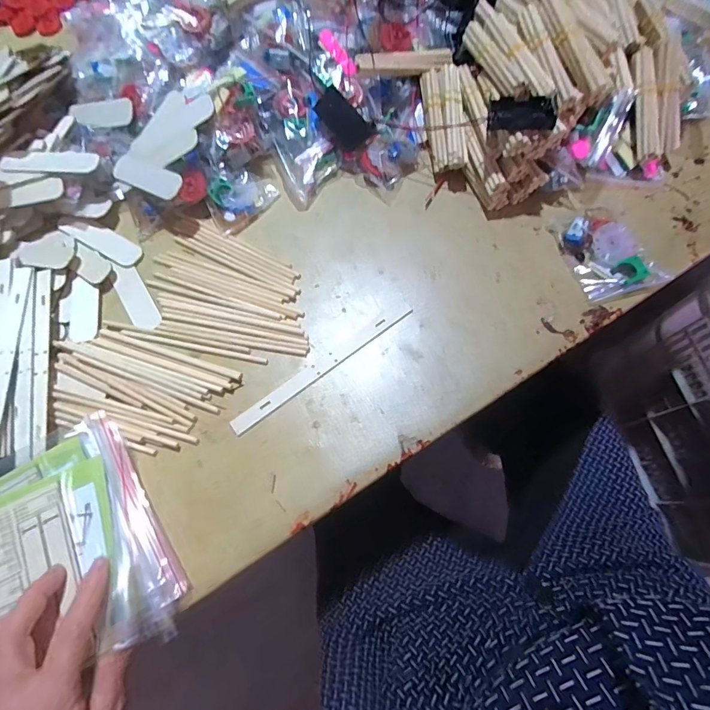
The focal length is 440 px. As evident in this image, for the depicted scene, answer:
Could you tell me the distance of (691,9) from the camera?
1.655 ft

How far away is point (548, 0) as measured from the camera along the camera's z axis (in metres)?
0.406

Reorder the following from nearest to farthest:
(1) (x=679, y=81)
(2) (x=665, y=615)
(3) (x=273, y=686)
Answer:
1. (2) (x=665, y=615)
2. (1) (x=679, y=81)
3. (3) (x=273, y=686)

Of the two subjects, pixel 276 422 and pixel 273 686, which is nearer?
pixel 276 422

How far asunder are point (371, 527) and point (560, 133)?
1.649 feet

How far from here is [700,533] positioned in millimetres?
650

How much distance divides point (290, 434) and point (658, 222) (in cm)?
42.4

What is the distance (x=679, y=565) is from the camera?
0.458m

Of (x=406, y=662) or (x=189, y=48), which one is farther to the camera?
(x=189, y=48)

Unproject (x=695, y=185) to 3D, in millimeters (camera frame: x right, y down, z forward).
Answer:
(356, -176, 455)

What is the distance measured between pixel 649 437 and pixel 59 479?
0.788 meters

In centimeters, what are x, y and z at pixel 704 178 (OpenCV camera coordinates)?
(36.4, -18.4, 45.5)

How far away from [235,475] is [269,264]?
20.9 cm

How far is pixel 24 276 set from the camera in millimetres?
434

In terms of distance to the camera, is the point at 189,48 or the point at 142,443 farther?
the point at 189,48

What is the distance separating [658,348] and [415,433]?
1.570ft

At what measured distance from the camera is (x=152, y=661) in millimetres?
912

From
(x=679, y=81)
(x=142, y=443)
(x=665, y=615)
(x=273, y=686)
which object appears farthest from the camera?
(x=273, y=686)

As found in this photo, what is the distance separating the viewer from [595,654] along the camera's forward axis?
25.3 centimetres

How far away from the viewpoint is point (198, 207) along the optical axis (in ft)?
1.529

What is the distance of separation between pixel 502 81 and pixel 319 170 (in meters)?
0.195

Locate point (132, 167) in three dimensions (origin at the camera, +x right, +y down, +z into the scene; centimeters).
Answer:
(-23.2, -19.6, 45.6)

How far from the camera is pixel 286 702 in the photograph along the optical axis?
2.883ft
